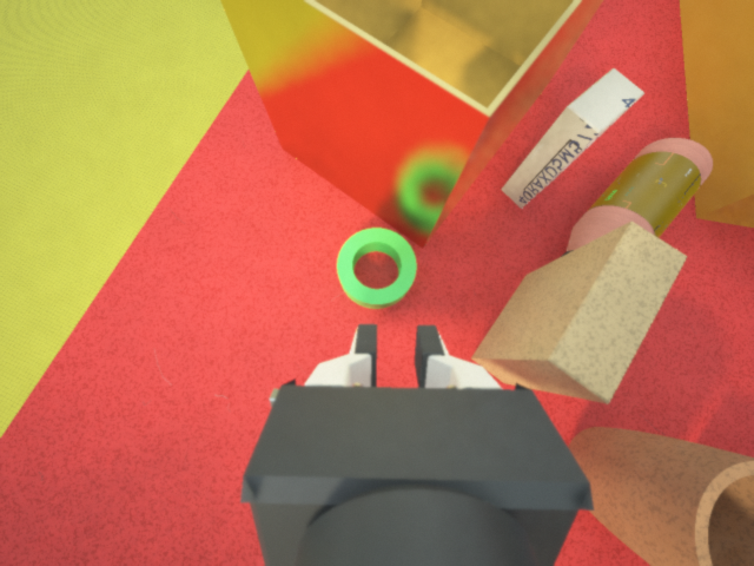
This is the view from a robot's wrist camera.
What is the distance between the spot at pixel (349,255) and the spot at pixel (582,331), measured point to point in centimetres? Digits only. 13
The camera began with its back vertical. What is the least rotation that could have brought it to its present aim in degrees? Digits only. 77
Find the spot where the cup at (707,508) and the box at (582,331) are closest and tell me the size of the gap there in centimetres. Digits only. 5
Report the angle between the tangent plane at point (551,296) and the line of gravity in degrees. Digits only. 0
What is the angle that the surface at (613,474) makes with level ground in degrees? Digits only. 87
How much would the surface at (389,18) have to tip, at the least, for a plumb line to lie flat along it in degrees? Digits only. 0
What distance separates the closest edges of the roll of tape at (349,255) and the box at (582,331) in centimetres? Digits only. 6
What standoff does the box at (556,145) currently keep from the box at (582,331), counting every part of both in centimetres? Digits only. 5
